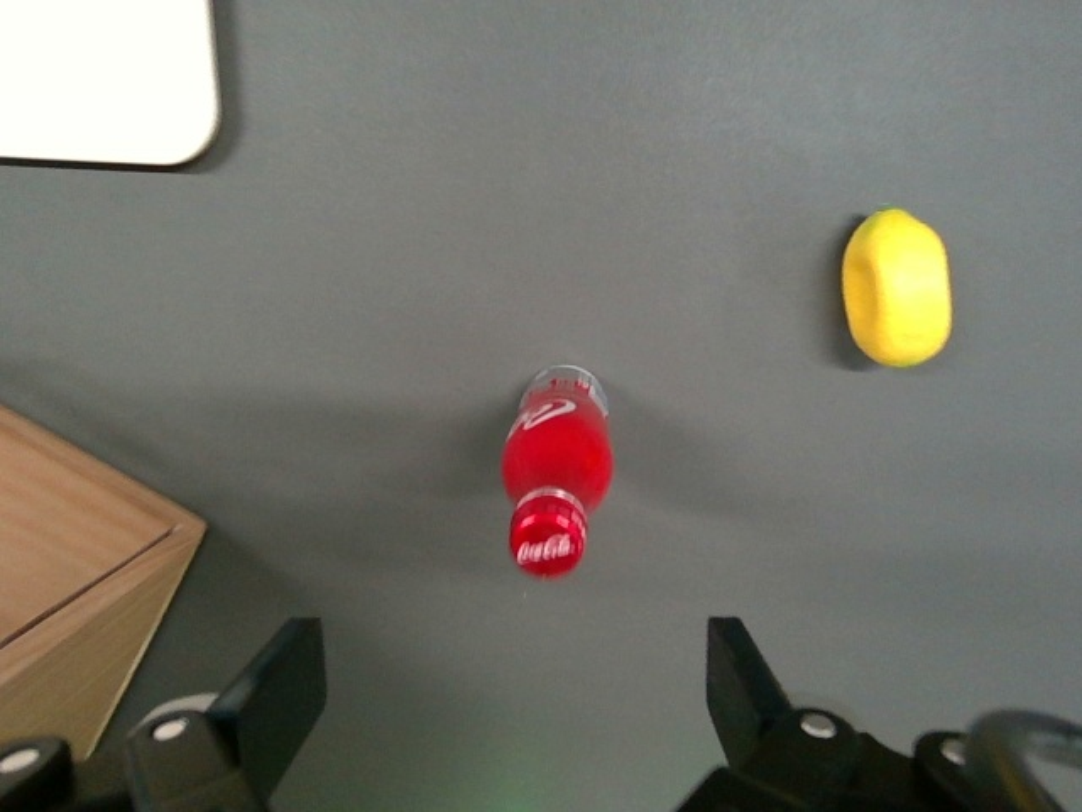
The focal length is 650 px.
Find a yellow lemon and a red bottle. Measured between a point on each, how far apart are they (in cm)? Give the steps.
Yellow lemon: at (896, 274), depth ≈ 33.1 cm
Red bottle: at (558, 452), depth ≈ 27.4 cm
Difference across the image ≈ 19.4 cm
Depth difference = 33.1 - 27.4 = 5.7 cm
Total distance = √(difference across the image² + depth difference²) = √(19.4² + 5.7²) = 20.2 cm
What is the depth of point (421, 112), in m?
0.36
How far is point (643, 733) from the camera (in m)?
0.46
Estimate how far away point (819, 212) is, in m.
0.37
